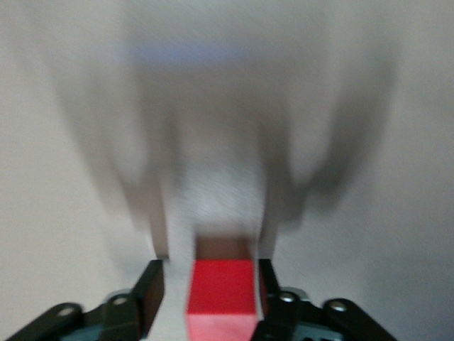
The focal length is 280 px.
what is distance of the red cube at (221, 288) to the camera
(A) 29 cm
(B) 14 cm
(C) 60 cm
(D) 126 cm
B

